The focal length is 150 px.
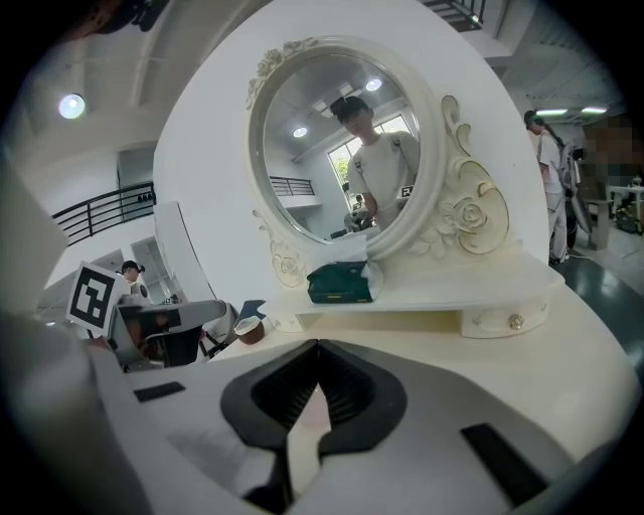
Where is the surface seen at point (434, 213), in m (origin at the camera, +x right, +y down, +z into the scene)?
(0.212, -0.093, 0.241)

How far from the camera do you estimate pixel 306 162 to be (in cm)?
36.7

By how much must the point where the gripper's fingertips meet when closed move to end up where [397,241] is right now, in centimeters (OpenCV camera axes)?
(16.4, -9.7, 18.5)

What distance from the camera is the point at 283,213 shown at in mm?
455

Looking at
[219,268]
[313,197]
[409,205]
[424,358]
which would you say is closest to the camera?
[424,358]

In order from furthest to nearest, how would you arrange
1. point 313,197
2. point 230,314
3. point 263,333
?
point 230,314 → point 263,333 → point 313,197

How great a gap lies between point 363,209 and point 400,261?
0.474 ft

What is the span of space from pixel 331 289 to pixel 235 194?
53.7 centimetres

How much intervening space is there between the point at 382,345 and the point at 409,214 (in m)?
0.26

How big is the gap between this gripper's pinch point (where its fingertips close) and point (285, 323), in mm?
368

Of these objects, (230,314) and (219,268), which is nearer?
(219,268)

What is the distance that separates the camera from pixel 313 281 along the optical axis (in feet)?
1.14

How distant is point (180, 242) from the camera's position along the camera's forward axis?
1.10m

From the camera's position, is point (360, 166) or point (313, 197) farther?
point (313, 197)

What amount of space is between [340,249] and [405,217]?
0.480 ft

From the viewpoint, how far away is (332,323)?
411mm

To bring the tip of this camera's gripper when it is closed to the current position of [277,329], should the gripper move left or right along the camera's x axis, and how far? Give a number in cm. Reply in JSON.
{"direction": "left", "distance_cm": 14.2}

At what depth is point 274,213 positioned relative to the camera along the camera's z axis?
17.45 inches

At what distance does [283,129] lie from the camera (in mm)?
356

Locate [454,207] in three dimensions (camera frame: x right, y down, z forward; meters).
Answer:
(0.240, -0.101, 0.215)

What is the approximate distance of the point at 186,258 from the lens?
3.718ft

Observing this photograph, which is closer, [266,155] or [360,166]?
[360,166]

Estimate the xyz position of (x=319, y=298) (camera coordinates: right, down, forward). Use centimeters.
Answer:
(-0.5, 8.0, 33.9)

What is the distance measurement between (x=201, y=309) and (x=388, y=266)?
0.34 metres

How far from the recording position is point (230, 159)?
1.564 ft

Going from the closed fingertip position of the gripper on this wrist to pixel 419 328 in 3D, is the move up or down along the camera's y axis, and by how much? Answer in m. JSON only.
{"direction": "down", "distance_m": 0.079}

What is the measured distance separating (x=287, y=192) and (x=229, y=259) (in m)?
0.56
